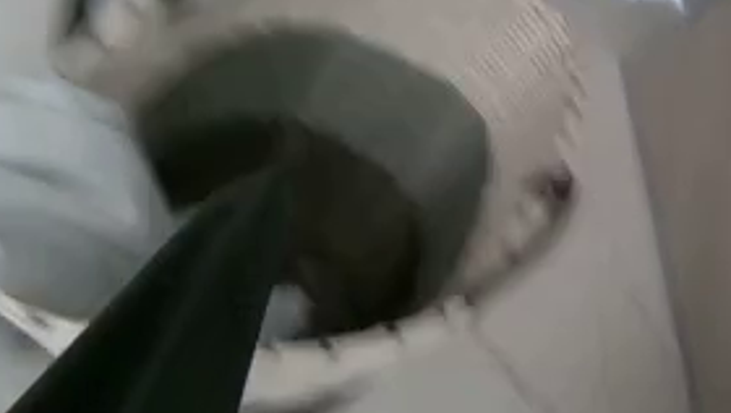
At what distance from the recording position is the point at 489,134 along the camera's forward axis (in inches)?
34.70

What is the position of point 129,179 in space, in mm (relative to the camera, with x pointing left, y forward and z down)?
(146, 581, -18)

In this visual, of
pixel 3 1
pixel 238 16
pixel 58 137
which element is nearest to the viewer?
pixel 58 137

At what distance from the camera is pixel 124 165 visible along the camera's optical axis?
57.7cm

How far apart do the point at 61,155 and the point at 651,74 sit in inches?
44.30

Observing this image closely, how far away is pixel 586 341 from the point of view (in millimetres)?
1186

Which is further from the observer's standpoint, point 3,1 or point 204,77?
point 3,1

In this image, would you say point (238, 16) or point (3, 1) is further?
point (3, 1)

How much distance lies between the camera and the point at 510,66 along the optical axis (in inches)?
33.19

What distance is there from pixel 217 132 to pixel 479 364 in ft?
1.47

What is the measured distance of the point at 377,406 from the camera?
1.04 metres

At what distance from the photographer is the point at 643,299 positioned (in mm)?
1261

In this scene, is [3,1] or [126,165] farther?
[3,1]

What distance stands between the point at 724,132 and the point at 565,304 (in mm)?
382

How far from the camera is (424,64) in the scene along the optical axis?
87.8 cm

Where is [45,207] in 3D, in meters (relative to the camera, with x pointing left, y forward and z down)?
(0.182, 0.540, 0.001)

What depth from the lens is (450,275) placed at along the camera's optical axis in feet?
2.71

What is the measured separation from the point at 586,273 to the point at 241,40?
66.5cm

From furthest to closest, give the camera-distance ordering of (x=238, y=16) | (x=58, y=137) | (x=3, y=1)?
1. (x=3, y=1)
2. (x=238, y=16)
3. (x=58, y=137)

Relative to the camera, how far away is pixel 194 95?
2.790ft

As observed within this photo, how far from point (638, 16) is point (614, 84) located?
189mm

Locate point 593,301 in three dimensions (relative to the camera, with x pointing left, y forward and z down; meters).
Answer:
(-0.342, 1.220, 0.143)

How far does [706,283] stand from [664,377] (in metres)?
0.16
